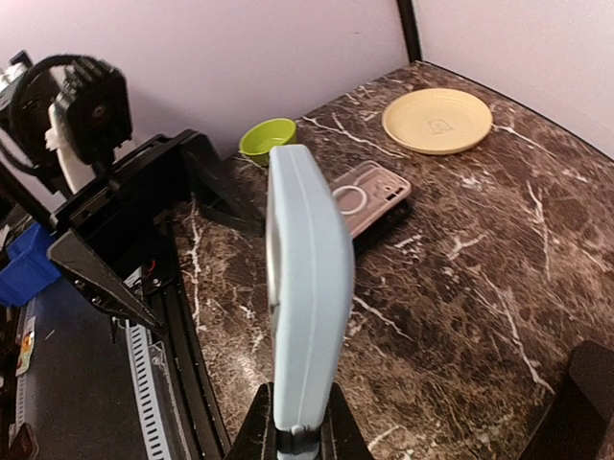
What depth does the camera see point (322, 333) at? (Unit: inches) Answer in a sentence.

The depth is 2.2 inches.

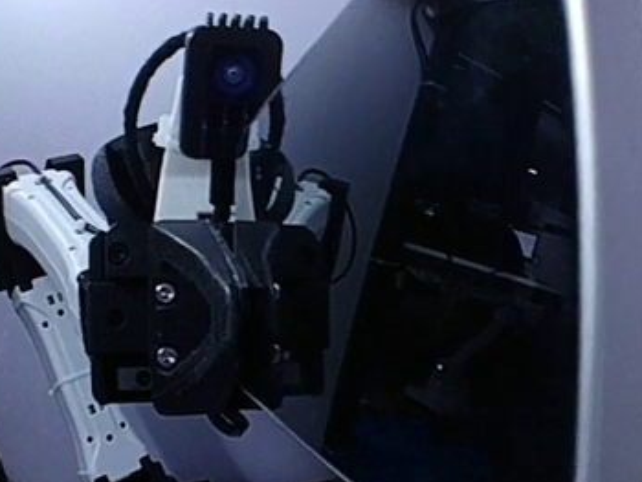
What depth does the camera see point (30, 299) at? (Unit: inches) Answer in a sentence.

The depth is 20.5 inches.

